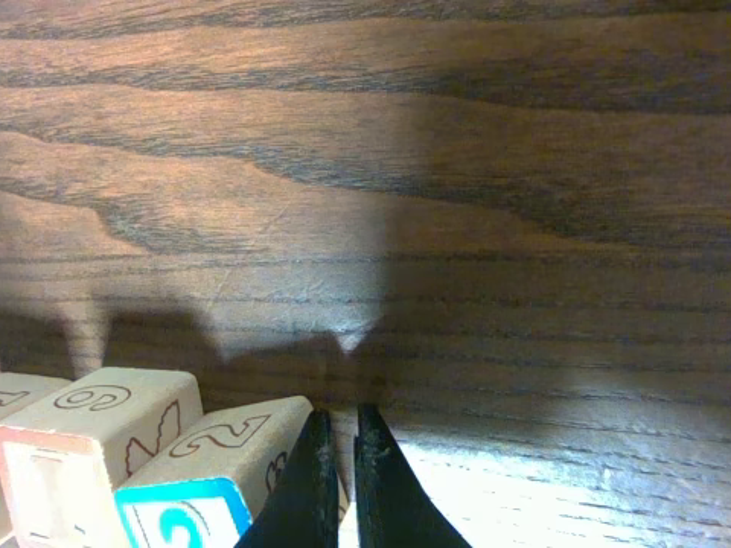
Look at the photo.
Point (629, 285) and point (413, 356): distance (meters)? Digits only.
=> 0.039
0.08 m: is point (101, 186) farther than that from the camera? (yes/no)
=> Yes.
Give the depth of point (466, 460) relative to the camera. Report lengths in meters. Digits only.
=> 0.099
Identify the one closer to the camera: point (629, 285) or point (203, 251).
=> point (629, 285)
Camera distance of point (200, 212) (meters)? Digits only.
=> 0.104
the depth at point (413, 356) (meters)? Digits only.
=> 0.097
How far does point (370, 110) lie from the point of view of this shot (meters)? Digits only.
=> 0.089
